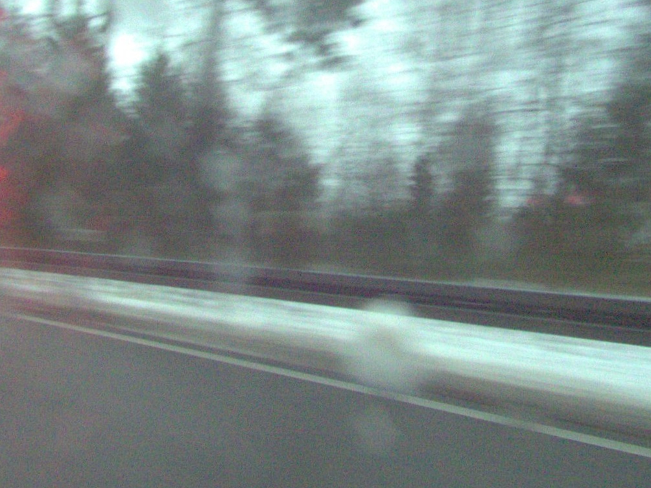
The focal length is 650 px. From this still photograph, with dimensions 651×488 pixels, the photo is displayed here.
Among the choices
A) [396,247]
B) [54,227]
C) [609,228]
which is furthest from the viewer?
[54,227]

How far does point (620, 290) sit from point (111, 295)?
295 inches

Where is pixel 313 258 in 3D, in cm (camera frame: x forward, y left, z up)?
(1045, 21, -22)

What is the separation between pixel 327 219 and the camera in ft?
35.6

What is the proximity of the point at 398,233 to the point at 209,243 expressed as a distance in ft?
12.9

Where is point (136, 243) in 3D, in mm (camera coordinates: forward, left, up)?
(12678, 3772, 14)

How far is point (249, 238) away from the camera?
1207cm

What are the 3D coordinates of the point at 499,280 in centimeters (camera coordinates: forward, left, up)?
(873, -226, -45)

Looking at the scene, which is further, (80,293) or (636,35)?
(80,293)

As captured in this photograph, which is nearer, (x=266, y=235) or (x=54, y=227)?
(x=266, y=235)

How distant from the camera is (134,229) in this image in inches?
509

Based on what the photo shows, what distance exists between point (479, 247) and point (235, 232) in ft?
15.5

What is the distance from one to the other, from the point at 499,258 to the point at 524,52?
3.58 metres

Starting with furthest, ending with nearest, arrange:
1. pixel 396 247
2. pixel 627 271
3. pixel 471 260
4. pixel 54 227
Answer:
pixel 54 227, pixel 396 247, pixel 471 260, pixel 627 271

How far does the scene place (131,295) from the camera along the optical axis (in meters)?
10.5

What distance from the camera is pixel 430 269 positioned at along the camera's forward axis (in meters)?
9.41

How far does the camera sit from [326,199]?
1141cm

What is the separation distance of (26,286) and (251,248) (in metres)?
3.64

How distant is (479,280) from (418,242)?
1642 mm

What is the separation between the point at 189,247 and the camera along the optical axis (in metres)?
12.5

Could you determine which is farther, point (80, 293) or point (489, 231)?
point (80, 293)

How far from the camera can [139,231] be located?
42.9 feet

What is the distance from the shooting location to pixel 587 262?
818cm
